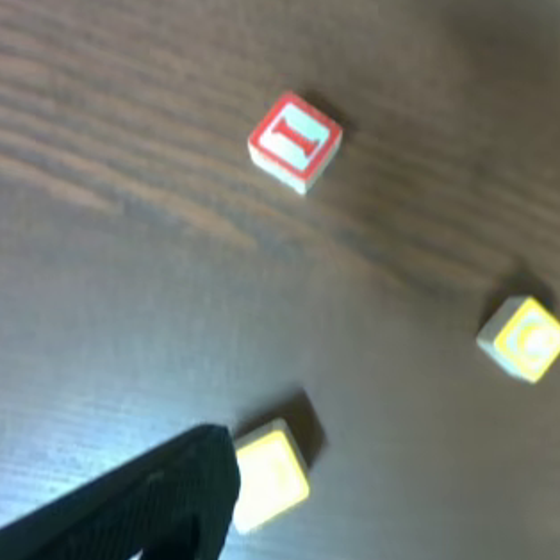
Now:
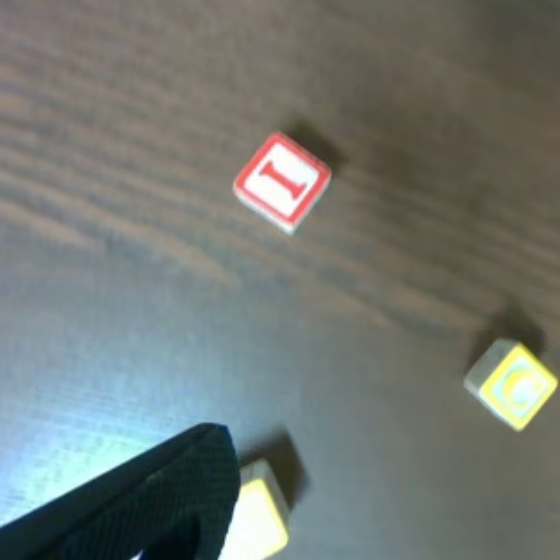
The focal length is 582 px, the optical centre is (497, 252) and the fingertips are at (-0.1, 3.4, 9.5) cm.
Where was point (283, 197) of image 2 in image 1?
[296, 154]
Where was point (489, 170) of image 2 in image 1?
[493, 132]
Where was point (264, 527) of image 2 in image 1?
[285, 477]
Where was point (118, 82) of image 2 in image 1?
[133, 52]
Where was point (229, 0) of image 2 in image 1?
out of view
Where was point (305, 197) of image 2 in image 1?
[318, 154]
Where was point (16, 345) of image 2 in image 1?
[36, 308]
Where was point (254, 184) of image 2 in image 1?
[267, 141]
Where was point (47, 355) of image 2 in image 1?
[66, 319]
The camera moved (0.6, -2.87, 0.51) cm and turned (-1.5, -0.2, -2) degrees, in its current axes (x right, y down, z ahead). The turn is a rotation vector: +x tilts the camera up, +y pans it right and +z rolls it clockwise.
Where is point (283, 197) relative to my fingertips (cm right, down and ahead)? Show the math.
Same point in image 1: (296, 154)
Lens distortion: small
Without the rotation = (296, 154) rotated by (1.5, 0.2, 2) degrees = (301, 131)
Disparity in y = 131 - 197 = -66 px
Pixels from centre = 131 - 252 = -121 px
Depth = (focal length * move down - pixels from centre * move ahead) / disparity = (582 * (-2.87) - (-121) * 0.51) / (-66) = (-1670.34 - (-61.71)) / (-66) = -1608.63 / (-66) = 24.4 cm
Right of the camera = (x - centre x) * depth / focal length = (283 - 497) * 24.4 / 582 = -9.0 cm
Down from the camera = (y - centre y) * depth / focal length = (197 - 252) * 24.4 / 582 = -2.3 cm
Offset = (right, down, depth) - fingertips = (-9.0, -2.3, 24.4) - (-0.1, 3.4, 9.5) = (-8.9, -5.7, 14.9) cm
Between the fingers? no
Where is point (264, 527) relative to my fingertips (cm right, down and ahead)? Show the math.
Same point in image 1: (285, 477)
Lens distortion: small
Without the rotation = (285, 477) rotated by (1.5, 0.2, 2) degrees = (282, 452)
Disparity in y = 452 - 527 = -75 px
Pixels from centre = 452 - 252 = 200 px
Depth = (focal length * move down - pixels from centre * move ahead) / disparity = (582 * (-2.87) - 200 * 0.51) / (-75) = (-1670.34 - 102) / (-75) = -1772.34 / (-75) = 23.6 cm
Right of the camera: about -9.6 cm
Down from the camera: about 11.3 cm
Offset = (right, down, depth) - fingertips = (-9.6, 11.3, 23.6) - (-0.1, 3.4, 9.5) = (-9.5, 7.9, 14.1) cm
Between the fingers? no
